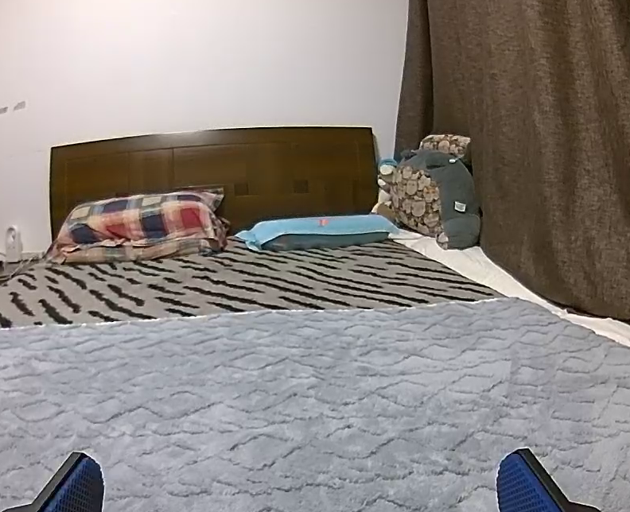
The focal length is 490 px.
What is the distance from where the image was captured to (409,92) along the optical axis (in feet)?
7.283

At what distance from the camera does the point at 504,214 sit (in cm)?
141.9

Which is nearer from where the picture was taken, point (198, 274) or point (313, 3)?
point (198, 274)

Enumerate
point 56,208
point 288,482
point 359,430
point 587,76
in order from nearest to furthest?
1. point 288,482
2. point 359,430
3. point 587,76
4. point 56,208

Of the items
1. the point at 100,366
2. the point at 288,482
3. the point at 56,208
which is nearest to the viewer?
the point at 288,482

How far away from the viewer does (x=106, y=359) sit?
29.03 inches

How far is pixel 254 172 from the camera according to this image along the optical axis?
7.023 feet

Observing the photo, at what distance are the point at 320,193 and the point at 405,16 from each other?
1010mm

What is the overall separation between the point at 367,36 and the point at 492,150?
1056 mm

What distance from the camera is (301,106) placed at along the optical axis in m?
2.204

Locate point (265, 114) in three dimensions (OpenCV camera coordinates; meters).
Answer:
(-0.221, -0.652, 2.178)

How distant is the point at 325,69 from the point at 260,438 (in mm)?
2017

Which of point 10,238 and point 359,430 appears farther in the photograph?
point 10,238

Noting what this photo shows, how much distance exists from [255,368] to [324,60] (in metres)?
1.856

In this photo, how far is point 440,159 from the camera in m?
1.905

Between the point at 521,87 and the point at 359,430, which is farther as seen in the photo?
the point at 521,87

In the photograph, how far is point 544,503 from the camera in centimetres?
8.7

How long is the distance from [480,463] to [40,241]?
7.204ft

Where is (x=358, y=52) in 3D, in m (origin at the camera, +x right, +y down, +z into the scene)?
(0.211, -0.982, 2.201)

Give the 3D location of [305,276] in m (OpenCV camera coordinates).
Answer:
(-0.026, 0.057, 1.387)

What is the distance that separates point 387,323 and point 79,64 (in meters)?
1.938

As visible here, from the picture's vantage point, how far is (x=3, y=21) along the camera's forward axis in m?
1.865

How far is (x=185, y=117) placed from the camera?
2116 millimetres
